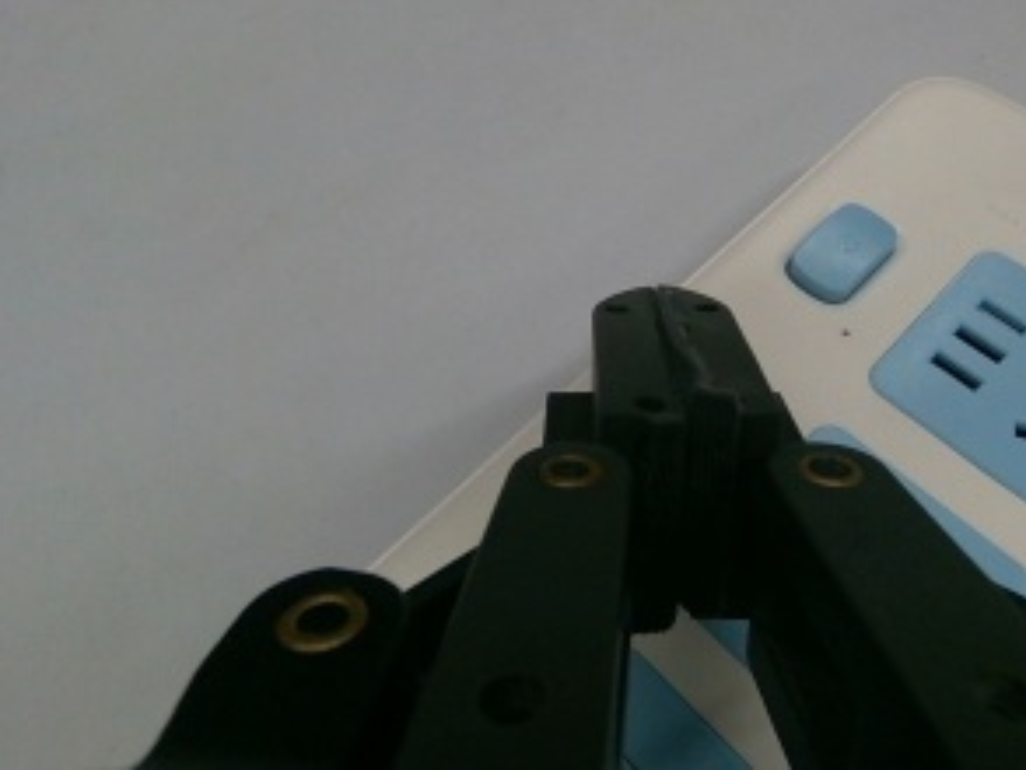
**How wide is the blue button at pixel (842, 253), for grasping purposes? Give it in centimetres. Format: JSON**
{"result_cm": 1.2}

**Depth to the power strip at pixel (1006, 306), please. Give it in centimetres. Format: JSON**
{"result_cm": 11.5}

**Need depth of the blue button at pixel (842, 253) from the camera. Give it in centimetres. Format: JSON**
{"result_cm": 12.0}

